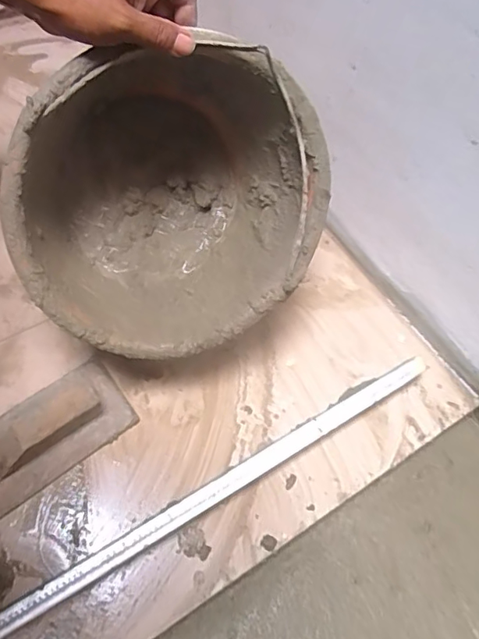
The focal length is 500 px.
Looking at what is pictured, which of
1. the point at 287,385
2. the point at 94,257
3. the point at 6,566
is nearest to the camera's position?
the point at 6,566

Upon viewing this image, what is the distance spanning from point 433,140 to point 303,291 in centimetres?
22.4

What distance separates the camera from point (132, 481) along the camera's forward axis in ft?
1.63

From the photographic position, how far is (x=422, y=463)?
0.59 metres

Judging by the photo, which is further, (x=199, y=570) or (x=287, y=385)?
(x=287, y=385)

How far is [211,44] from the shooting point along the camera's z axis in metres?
0.37

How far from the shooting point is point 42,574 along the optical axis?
445mm

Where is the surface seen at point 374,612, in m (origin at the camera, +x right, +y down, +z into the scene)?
(0.111, 0.248, 0.530)

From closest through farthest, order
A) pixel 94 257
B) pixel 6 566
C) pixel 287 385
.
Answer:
1. pixel 6 566
2. pixel 94 257
3. pixel 287 385

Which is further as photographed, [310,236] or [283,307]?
[283,307]

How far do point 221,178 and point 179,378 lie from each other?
22.6 cm

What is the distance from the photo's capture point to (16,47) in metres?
0.72

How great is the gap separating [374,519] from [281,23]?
529 mm

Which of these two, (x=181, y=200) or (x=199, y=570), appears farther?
(x=181, y=200)

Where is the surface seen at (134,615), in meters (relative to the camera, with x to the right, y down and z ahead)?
(-0.089, 0.230, 0.449)

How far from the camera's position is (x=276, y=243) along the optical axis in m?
0.48

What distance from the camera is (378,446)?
55.8 cm

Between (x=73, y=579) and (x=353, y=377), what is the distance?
1.086 ft

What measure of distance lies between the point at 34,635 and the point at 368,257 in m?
0.50

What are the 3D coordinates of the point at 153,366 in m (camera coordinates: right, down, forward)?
(-0.094, 0.045, 0.544)

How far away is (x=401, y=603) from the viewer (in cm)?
53.8

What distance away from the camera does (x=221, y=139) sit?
1.797 feet

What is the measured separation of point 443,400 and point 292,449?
0.19 m
